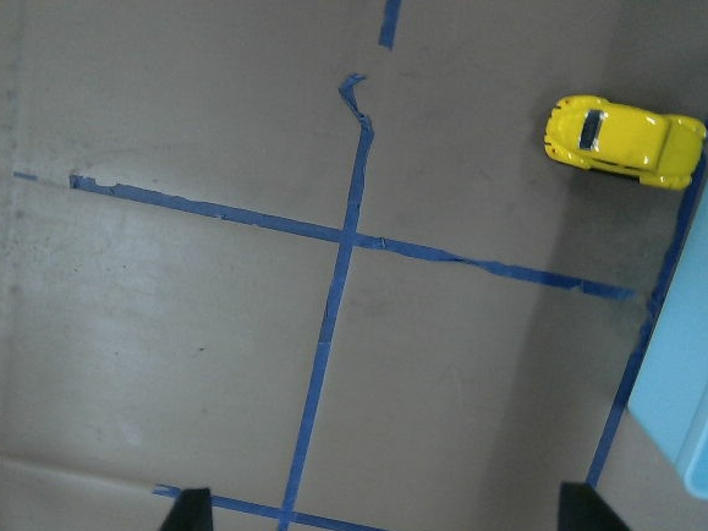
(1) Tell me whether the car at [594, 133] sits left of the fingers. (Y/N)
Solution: N
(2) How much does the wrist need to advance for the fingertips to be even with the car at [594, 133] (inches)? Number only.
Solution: 8.9
